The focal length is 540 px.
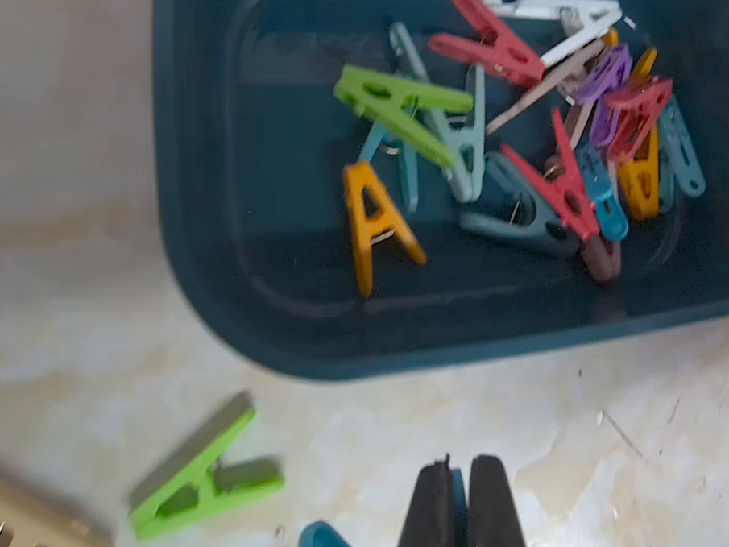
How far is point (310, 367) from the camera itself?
159mm

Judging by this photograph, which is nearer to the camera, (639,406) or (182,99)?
(182,99)

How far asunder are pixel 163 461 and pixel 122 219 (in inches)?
3.23

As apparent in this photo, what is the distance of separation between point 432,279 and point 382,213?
37mm

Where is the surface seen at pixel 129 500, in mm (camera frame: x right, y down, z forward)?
(-77, 70, 211)

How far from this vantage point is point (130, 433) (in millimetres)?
212

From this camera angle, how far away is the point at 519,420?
0.786ft

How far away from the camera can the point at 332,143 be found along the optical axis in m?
0.226

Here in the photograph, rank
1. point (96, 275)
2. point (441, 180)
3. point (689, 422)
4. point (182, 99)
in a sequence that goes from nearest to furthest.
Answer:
1. point (182, 99)
2. point (96, 275)
3. point (441, 180)
4. point (689, 422)

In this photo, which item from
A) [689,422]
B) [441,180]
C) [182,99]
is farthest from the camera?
[689,422]

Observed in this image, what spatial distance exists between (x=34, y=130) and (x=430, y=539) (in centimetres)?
20.0

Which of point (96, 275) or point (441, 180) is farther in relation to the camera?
point (441, 180)

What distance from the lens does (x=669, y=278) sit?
23.5cm

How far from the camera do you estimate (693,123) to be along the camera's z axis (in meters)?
0.250

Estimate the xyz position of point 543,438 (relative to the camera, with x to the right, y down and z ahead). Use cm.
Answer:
(8.1, 6.7, 24.1)

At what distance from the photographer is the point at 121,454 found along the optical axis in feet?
0.693

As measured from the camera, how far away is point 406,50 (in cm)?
22.3

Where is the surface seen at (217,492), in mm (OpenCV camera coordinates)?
(-49, 70, 211)

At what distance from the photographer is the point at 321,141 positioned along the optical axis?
0.738ft

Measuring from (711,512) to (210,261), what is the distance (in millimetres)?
256

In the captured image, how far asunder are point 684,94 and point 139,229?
25.9 cm

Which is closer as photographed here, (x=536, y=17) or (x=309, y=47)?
(x=309, y=47)

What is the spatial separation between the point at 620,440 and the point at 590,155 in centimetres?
12.5
